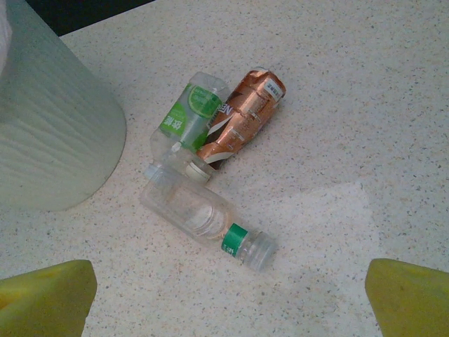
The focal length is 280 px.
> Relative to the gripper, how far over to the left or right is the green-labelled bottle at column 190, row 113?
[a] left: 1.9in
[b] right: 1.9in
[a]
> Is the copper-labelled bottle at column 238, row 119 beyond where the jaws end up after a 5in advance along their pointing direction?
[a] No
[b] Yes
[b]
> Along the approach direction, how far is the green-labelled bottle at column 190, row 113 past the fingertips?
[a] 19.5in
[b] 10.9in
[b]
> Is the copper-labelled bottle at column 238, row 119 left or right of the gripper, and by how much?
right: 0.5in
